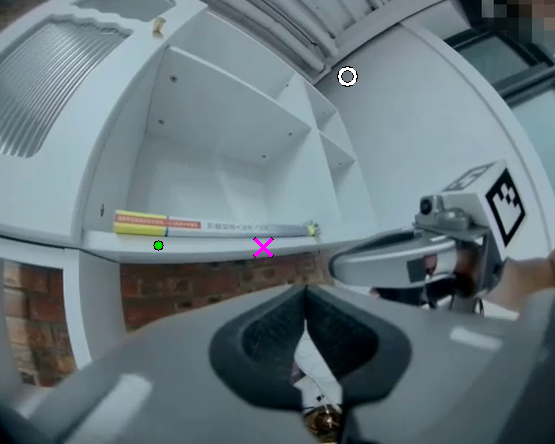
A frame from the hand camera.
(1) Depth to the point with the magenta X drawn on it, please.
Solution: 0.212 m
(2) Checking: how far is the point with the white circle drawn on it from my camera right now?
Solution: 0.937 m
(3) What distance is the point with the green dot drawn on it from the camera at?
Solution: 0.139 m
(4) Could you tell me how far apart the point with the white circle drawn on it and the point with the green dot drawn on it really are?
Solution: 1.560 m
